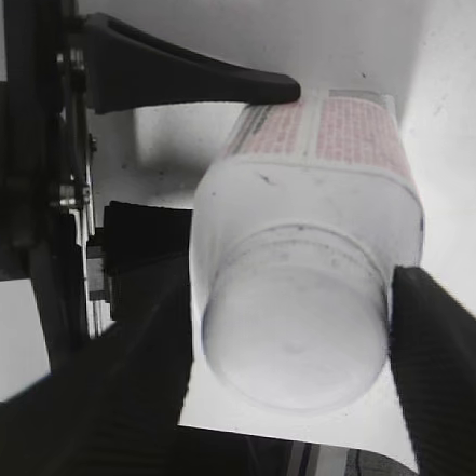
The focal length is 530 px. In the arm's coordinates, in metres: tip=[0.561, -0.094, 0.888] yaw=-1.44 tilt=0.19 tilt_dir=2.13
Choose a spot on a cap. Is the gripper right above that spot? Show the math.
Cap: pixel (295, 336)
Where the gripper would land: (292, 308)
Error right in the picture ≈ 0.003 m
Error up in the picture ≈ 0.007 m (measured in the arm's xy plane; from this camera angle, the point appears below the landing spot)
Picture right, in the arm's axes = (cos(yaw), sin(yaw)) = (cos(-1.44), sin(-1.44)) = (0.130, -0.991)
Picture up, in the arm's axes = (-sin(yaw), cos(yaw)) = (0.991, 0.130)
Move = error right × picture right + error up × picture up = 0.003 × (0.130, -0.991) + 0.007 × (0.991, 0.130) = (0.007, -0.002) m
New position = tip + move = (0.561, -0.094) + (0.007, -0.002) = (0.568, -0.096) m
Length of the move = √(0.007² + (-0.002)²) = 0.007 m
Lined up (within 0.02 m)? 0.007 < 0.02, so yes
